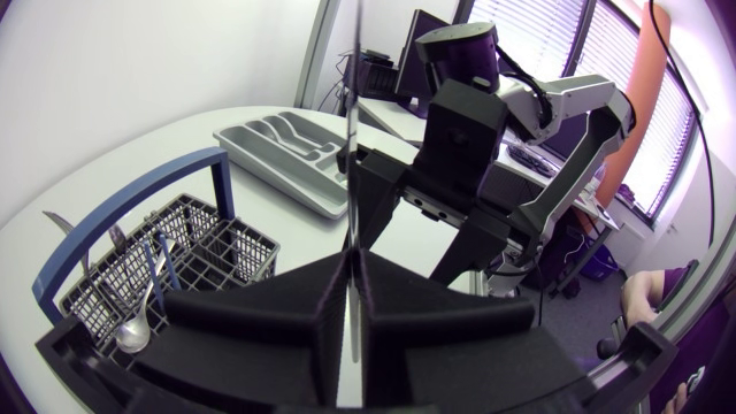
depth from camera for pixel 549,263
(in centimetres) Round it. 143 cm.
Please tell me whether pixel 554,158 or pixel 501,150 is farther from the camera. That would be pixel 554,158.
i need the depth for pixel 177,92
(in centimetres) Round it. 62 cm from the camera.
How far is pixel 415,214 from me, looking through this camera? (in centimetres) Round it. The camera is 58 cm from pixel 415,214.
Which is nearer in depth, pixel 192,100 or pixel 530,81? Pixel 530,81 is closer to the camera.
Judging from the image, how far is pixel 192,100 from pixel 415,214? (in centimetres) Round it. Estimated: 76 cm.
Pixel 177,92 is how far from pixel 554,158? (in centimetres) Round it. I get 256 cm.
